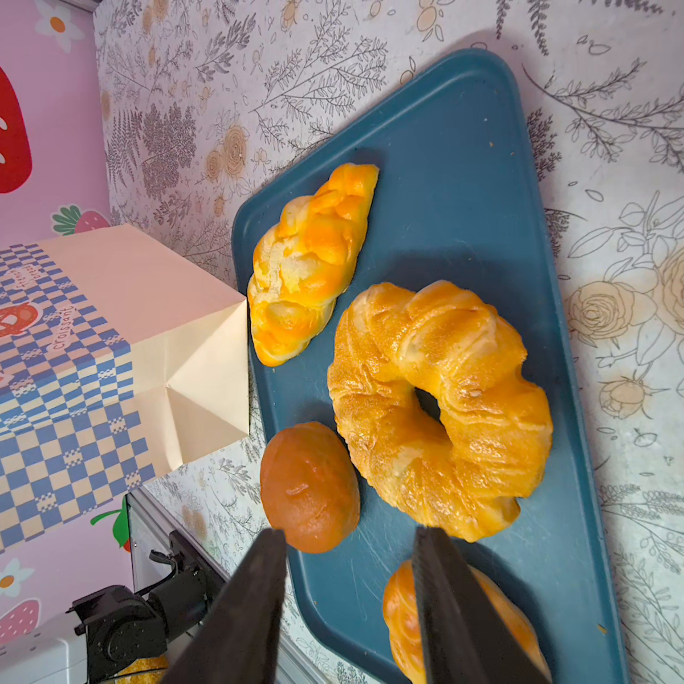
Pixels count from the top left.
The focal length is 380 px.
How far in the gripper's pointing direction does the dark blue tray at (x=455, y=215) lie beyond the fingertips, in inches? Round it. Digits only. 7
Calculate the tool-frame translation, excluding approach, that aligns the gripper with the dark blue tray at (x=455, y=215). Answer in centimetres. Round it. 6 to the right / 5 up
